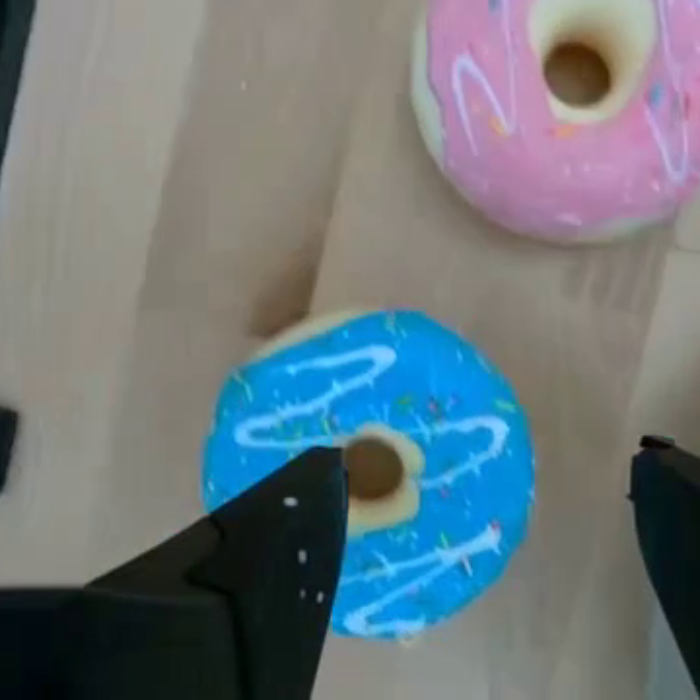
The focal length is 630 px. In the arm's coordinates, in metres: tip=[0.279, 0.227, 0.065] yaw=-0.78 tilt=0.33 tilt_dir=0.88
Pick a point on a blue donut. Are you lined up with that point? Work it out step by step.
Blue donut: at (389, 370)
Where the gripper would land: (479, 426)
Error right in the image ~ -0.020 m
Error up in the image ~ 0.014 m
Image right, in the arm's axes = (cos(yaw), sin(yaw)) = (cos(-0.78), sin(-0.78)) = (0.711, -0.703)
Image up, in the arm's axes = (-sin(yaw), cos(yaw)) = (0.703, 0.711)
Move = error right * image right + error up * image up = -0.020 * (0.711, -0.703) + 0.014 * (0.703, 0.711) = (-0.004, 0.024) m
Target = tip + move = (0.279, 0.227) + (-0.004, 0.024) = (0.275, 0.251) m
Length of the move = sqrt((-0.004)**2 + 0.024**2) = 0.024 m
Lined up (within 0.02 m)? 0.024 >= 0.02, so no
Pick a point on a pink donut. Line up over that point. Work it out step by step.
Pink donut: at (574, 174)
Where the gripper would land: (479, 426)
Error right in the image ~ 0.022 m
Error up in the image ~ 0.059 m
Image right, in the arm's axes = (cos(yaw), sin(yaw)) = (cos(-0.78), sin(-0.78)) = (0.711, -0.703)
Image up, in the arm's axes = (-sin(yaw), cos(yaw)) = (0.703, 0.711)
Move = error right * image right + error up * image up = 0.022 * (0.711, -0.703) + 0.059 * (0.703, 0.711) = (0.057, 0.026) m
Target = tip + move = (0.279, 0.227) + (0.057, 0.026) = (0.336, 0.253) m
Length of the move = sqrt(0.057**2 + 0.026**2) = 0.063 m
Lined up before moving (within 0.02 m)? 0.063 >= 0.02, so no
